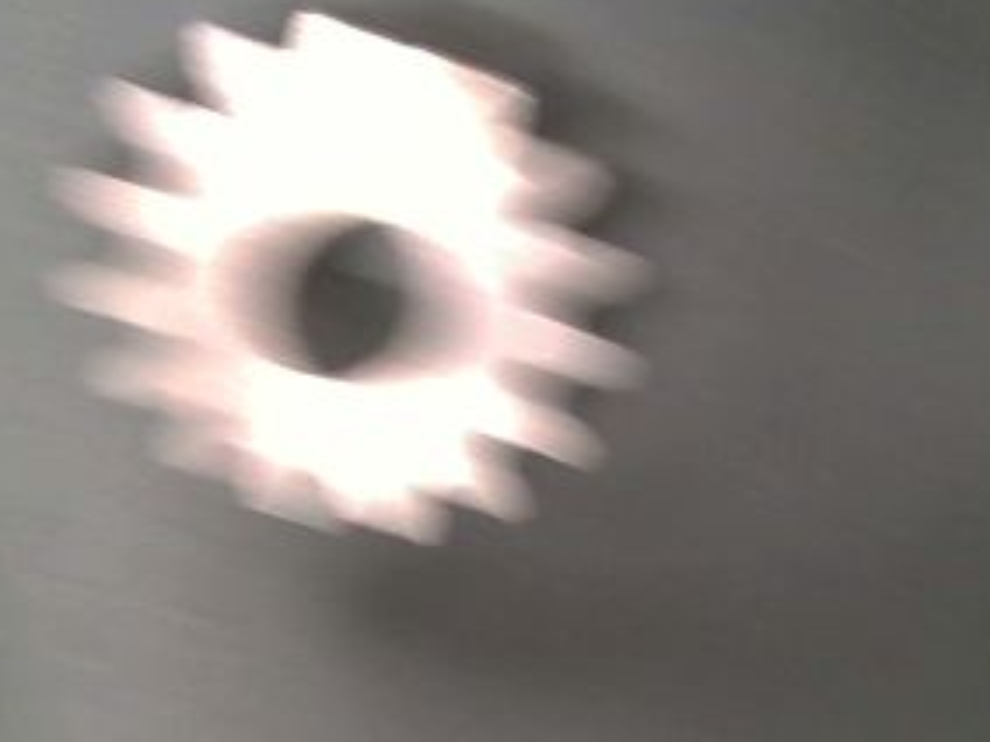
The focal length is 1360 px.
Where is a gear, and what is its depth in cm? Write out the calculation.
Location: (351, 131)
Opposite edges: (60, 185), (634, 377)
Size in pixels = √((634 - 60)² + (377 - 185)²) = 605 px
Real size ≈ 5.8 cm
Depth = focal length · real size / size in pixels = 1360 · 5.8 / 605 = 13.0 cm
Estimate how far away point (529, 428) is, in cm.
13.7
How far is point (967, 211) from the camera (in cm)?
12.8
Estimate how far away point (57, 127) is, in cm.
12.4
